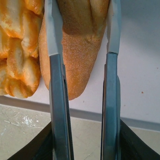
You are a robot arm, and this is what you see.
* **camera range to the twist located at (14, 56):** 0.165 m
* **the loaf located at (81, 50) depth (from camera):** 0.128 m
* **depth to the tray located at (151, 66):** 0.189 m
